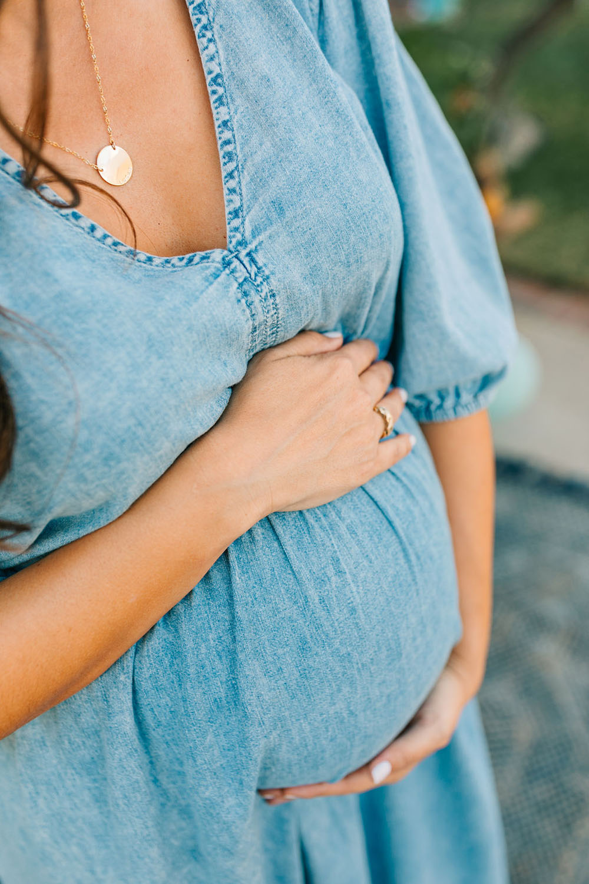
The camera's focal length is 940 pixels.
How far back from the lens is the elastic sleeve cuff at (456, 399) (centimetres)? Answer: About 89.7 cm.
